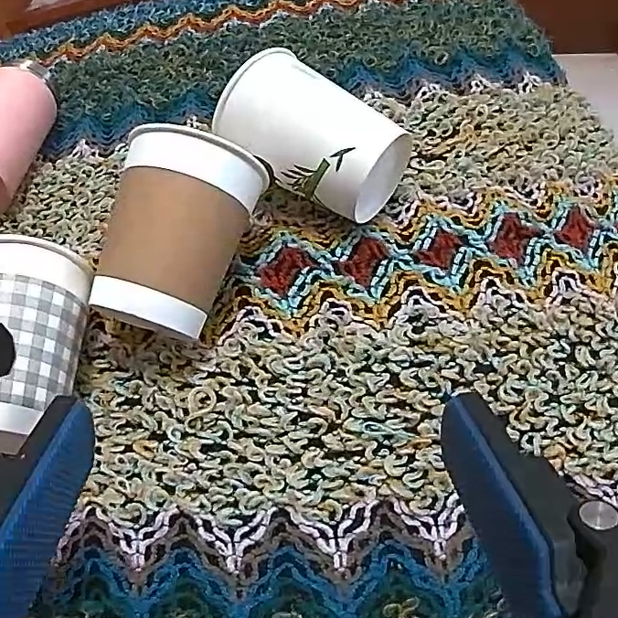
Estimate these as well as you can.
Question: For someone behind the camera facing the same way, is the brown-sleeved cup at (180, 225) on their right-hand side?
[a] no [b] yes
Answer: [a]

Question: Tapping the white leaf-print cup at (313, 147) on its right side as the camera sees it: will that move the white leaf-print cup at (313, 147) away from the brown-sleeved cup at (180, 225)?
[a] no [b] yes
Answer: [a]

